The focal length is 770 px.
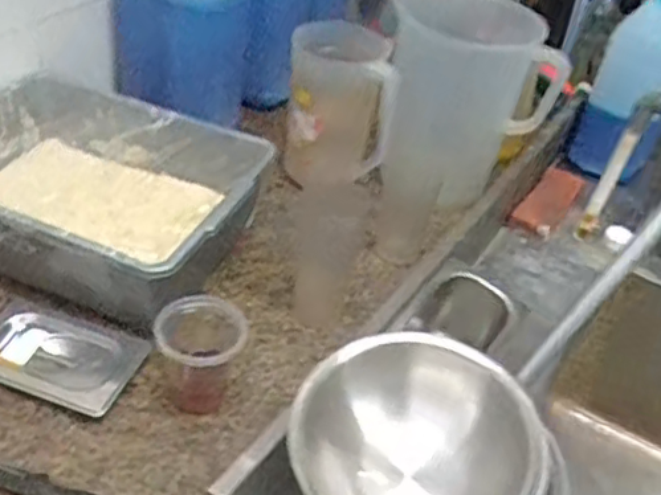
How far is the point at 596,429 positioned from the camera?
4.095ft

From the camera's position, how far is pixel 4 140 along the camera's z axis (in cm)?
101.5

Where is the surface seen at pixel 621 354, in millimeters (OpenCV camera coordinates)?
(419, 154, 1137)

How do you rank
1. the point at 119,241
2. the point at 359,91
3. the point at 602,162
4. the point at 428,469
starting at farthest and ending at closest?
the point at 602,162
the point at 359,91
the point at 119,241
the point at 428,469

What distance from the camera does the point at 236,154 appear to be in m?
0.978

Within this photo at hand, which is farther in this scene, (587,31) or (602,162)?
(587,31)

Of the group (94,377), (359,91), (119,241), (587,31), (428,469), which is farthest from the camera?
(587,31)

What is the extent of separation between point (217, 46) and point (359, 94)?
220 millimetres

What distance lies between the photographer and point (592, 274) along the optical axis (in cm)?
106.5

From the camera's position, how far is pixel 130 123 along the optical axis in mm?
1043

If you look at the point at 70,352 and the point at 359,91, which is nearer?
the point at 70,352

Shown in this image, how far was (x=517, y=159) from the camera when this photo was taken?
3.718ft

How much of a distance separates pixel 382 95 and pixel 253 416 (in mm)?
472

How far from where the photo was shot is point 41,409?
2.521 feet

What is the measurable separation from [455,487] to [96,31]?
0.797 meters

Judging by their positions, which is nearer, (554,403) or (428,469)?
(428,469)

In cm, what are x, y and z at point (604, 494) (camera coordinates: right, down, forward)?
(42.6, 38.5, 122.9)

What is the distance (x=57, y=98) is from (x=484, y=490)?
0.754m

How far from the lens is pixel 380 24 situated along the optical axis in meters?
1.151

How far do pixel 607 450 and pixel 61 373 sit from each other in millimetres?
859

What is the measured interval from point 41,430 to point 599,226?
80.5 centimetres

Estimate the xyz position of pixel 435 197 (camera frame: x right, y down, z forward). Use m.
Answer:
(0.156, -0.074, 1.167)

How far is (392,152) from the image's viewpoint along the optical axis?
3.684ft
